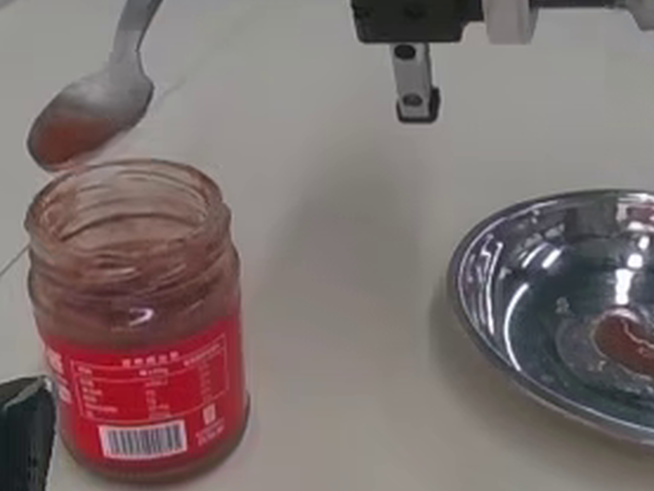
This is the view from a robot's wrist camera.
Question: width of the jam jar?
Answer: 54 mm.

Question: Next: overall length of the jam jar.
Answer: 91 mm.

